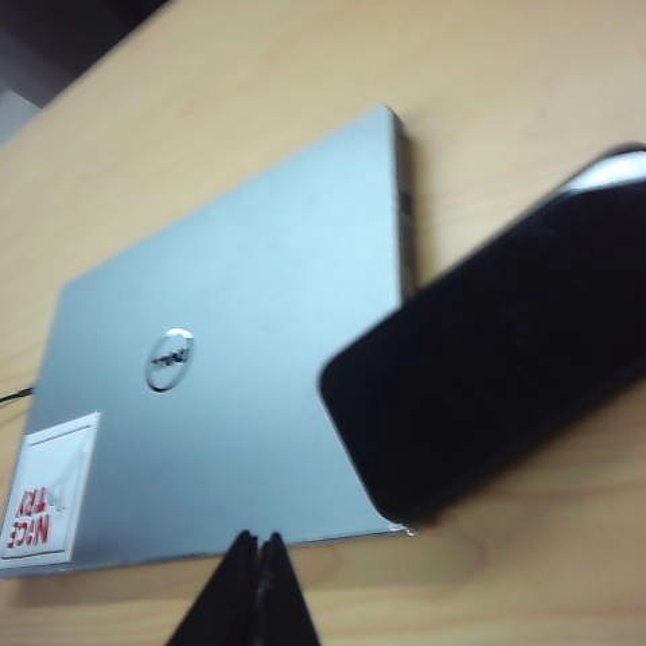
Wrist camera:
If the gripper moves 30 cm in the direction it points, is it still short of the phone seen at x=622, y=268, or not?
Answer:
no
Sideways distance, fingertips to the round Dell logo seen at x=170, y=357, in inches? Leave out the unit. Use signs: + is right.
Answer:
-3.4
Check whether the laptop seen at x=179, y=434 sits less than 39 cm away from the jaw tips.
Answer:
yes
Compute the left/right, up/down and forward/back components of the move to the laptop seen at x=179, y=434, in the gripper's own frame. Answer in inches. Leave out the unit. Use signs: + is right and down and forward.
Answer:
[-2.8, +5.8, +7.5]
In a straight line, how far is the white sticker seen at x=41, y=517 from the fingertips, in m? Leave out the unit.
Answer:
0.349
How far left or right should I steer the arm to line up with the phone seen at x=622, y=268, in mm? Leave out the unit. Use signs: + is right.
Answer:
+115
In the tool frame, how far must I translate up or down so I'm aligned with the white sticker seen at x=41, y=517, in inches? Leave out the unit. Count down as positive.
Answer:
+9.0
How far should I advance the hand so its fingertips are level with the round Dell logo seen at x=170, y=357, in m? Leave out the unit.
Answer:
0.241
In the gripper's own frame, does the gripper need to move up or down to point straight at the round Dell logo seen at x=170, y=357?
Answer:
down
